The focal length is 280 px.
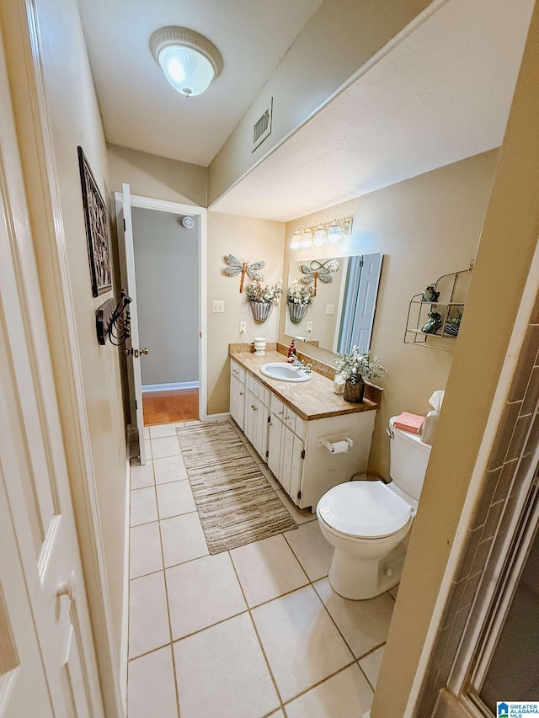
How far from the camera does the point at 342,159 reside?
4.69ft

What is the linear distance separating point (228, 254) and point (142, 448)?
1.88 metres

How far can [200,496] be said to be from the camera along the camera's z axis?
2.03 metres

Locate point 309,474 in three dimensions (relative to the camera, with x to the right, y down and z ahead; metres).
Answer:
(0.25, 0.73, 1.79)

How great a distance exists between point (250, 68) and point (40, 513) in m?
1.85

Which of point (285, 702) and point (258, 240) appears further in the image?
point (258, 240)

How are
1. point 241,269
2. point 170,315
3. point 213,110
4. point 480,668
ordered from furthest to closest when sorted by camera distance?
point 170,315, point 241,269, point 213,110, point 480,668

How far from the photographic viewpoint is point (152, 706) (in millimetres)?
1033

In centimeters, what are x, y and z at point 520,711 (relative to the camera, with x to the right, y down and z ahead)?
(63, 88, 70)

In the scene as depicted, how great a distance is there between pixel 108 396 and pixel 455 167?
2003 mm

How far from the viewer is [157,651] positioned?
3.89 ft

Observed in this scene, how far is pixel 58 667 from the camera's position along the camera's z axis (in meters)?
0.55

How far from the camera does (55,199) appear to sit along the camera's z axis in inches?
23.0

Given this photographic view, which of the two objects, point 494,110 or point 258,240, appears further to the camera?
point 258,240

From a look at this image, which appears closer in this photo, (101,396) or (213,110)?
(101,396)

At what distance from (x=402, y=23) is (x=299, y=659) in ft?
7.18

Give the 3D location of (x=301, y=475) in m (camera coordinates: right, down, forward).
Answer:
(0.21, 0.74, 1.80)

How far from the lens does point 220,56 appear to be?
1.25 m

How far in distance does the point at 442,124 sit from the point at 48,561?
1.79 meters

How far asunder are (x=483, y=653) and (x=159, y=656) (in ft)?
3.93

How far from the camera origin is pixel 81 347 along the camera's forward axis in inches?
31.1

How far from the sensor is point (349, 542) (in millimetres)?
1266

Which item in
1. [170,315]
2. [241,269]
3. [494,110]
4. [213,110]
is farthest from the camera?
[170,315]
